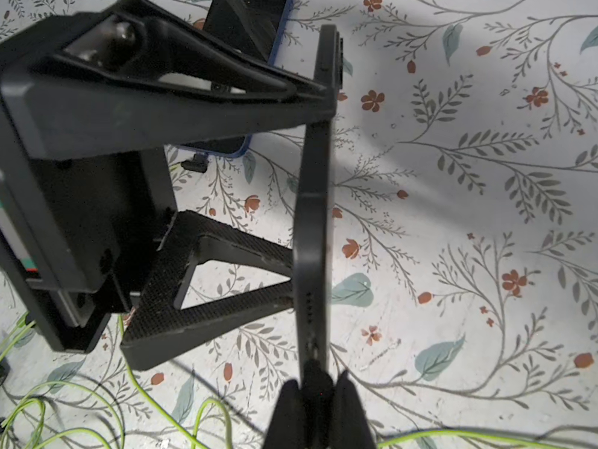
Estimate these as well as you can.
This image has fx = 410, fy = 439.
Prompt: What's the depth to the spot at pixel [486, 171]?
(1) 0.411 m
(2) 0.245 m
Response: (2)

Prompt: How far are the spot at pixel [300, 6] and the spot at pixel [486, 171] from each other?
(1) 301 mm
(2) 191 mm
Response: (2)

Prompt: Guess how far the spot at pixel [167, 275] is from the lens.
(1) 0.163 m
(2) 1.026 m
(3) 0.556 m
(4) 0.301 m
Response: (1)

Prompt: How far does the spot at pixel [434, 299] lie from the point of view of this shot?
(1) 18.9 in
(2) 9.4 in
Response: (2)

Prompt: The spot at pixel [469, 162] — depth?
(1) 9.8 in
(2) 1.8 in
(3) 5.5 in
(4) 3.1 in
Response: (1)

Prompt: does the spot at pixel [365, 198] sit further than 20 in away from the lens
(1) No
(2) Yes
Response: (1)

